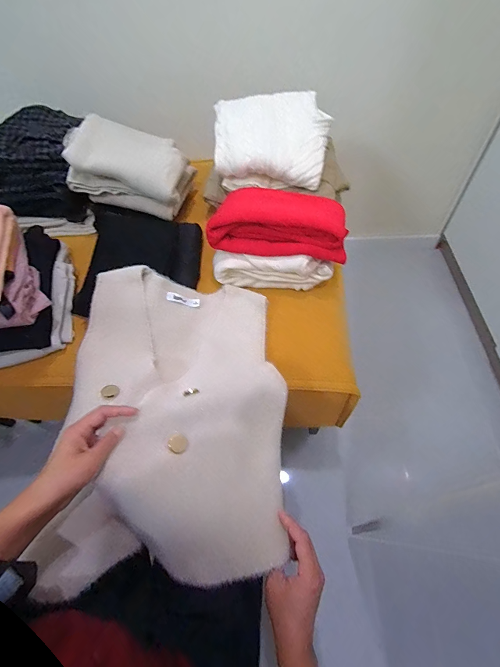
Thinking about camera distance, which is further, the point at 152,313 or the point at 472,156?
the point at 472,156

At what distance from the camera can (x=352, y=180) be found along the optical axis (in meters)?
1.126

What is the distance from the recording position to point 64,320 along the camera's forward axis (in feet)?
2.006

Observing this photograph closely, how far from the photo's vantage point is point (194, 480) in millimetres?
410

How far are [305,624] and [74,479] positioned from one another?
302mm

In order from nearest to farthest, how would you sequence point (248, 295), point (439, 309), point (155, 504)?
point (155, 504) → point (248, 295) → point (439, 309)

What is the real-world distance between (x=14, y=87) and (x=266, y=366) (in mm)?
1252

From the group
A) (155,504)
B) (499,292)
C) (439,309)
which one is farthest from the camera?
(439,309)

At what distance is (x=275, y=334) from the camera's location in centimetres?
60.3

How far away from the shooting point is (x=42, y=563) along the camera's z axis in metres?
0.393

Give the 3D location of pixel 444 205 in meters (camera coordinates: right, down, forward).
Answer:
(0.641, -0.422, 1.049)

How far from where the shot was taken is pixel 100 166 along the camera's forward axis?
0.633 m

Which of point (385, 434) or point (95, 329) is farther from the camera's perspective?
point (385, 434)

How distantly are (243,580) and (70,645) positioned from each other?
0.179 metres

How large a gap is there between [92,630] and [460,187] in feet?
4.281

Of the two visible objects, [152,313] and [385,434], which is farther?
[385,434]

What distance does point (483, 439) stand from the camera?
2.736 ft

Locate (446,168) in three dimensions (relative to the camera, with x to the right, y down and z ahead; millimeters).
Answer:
(608, -510, 989)

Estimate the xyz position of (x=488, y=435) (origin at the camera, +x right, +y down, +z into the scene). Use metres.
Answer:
(0.621, 0.265, 0.831)

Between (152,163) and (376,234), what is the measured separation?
2.688 ft

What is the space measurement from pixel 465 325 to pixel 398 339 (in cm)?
19.9

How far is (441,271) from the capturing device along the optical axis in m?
1.066

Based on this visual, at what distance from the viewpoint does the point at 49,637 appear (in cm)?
30.0
